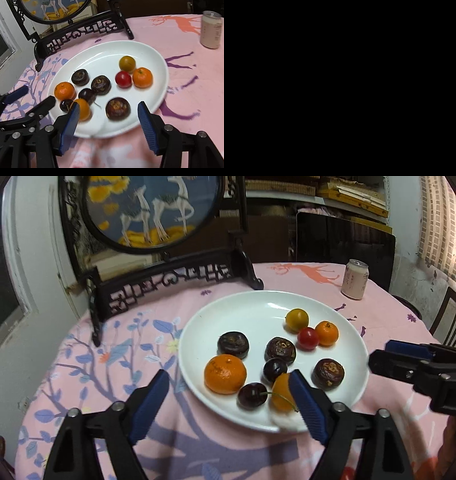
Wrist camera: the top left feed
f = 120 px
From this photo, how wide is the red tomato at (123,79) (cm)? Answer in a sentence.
Width-wise, the red tomato at (123,79) comes in at 3 cm.
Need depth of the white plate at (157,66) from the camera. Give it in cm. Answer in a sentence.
The distance between the lens and the white plate at (157,66) is 23 cm.
